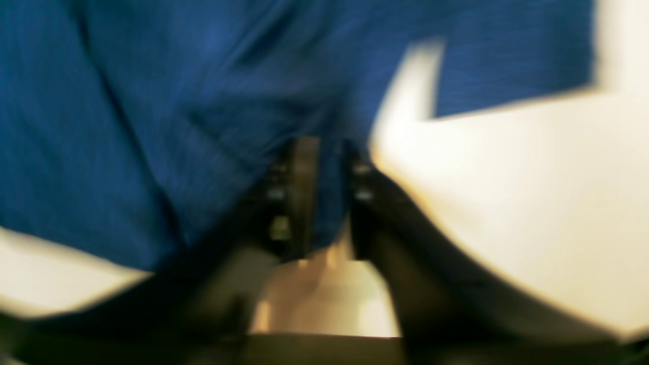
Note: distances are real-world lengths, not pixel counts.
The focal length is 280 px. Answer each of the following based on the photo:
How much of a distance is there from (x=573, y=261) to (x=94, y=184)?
0.294 metres

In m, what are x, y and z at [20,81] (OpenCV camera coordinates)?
(-0.138, -0.046, 0.122)

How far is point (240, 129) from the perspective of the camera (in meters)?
0.136

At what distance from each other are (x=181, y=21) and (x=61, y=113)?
71 mm

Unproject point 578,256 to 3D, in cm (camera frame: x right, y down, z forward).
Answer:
(17.2, 5.0, 18.7)

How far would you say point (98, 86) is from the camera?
12.7cm

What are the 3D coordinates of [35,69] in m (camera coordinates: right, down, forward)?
(-0.130, -0.051, 0.122)

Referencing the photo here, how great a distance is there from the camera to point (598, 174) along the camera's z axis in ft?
0.565

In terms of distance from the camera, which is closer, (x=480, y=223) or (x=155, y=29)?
(x=155, y=29)

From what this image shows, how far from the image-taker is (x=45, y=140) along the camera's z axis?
0.130 m

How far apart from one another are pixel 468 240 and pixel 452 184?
41 mm

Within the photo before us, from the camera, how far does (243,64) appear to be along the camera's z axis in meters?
0.129

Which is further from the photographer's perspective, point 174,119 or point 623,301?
point 623,301

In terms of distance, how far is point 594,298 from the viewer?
19.7cm

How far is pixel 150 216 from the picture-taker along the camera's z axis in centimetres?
14.2

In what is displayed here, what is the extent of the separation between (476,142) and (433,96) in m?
0.041

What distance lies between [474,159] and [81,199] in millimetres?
212

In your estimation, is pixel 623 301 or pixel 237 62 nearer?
pixel 237 62

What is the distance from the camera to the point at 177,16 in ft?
0.405

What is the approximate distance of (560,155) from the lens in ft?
0.547

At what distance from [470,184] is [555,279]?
10.0 cm
